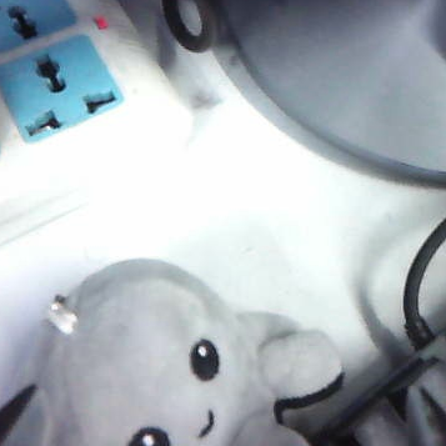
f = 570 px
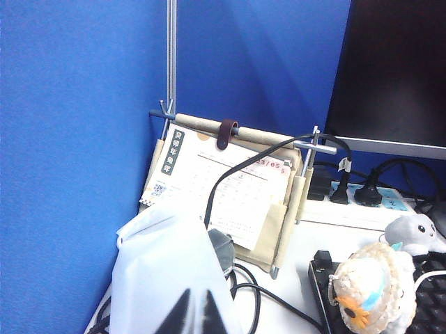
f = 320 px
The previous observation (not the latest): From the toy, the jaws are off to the right as seen in the photo.
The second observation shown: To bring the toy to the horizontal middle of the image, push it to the left.
